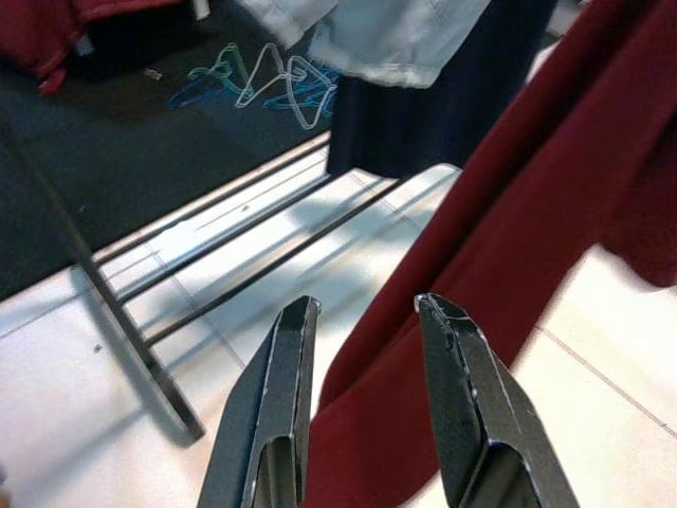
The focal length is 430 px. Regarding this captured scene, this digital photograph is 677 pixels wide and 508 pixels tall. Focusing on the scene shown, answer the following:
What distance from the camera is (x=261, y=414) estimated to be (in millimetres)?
69

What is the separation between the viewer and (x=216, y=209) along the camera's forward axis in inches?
41.33

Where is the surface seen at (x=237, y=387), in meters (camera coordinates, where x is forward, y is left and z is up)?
(0.078, 0.019, -0.025)

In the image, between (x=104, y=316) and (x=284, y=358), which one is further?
(x=104, y=316)

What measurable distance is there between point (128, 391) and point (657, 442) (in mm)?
996

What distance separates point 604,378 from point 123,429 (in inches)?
36.83

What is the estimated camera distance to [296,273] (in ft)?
3.139

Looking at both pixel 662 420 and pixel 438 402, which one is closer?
pixel 438 402

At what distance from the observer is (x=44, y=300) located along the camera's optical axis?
0.865 metres

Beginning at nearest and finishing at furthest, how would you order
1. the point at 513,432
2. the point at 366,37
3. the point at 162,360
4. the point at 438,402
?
the point at 513,432
the point at 438,402
the point at 366,37
the point at 162,360

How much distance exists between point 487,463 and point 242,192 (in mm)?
1080

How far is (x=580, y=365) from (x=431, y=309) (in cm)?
94.8

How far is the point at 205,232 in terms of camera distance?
3.285 feet

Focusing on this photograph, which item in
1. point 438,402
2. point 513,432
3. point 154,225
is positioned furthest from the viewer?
point 154,225

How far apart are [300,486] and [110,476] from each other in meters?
0.791

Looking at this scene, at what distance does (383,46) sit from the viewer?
498 mm

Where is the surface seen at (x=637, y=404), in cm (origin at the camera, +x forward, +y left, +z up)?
(84.8, -59.3, -30.9)

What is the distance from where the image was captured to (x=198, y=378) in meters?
0.795

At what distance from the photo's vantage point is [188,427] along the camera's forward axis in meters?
0.729

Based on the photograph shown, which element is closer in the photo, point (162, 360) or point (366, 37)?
point (366, 37)

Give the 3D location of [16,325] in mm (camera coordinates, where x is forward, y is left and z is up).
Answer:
(829, 638, -146)

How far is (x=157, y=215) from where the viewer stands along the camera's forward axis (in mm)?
1004

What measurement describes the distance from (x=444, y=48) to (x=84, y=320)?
2.678 feet
